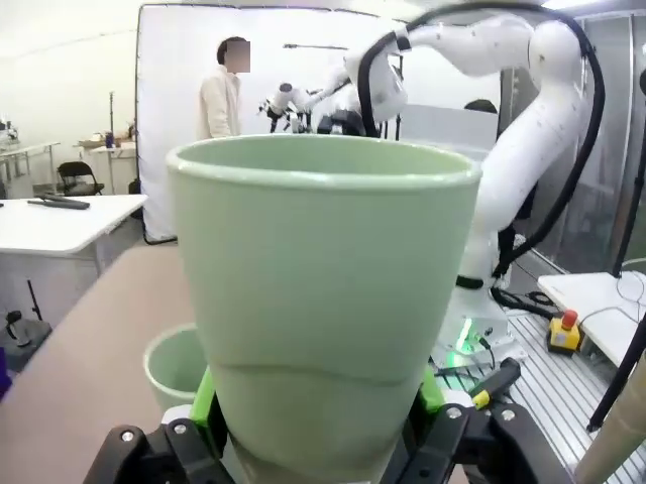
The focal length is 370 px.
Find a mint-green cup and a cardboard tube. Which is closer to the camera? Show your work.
Mint-green cup: at (321, 242), depth ~ 6.0 cm
Cardboard tube: at (590, 471), depth ~ 37.8 cm
Compare the depths: 6.0 < 37.8
Closer to the camera: mint-green cup
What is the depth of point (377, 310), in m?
0.068
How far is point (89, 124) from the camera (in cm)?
404.7
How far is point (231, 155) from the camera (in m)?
0.102
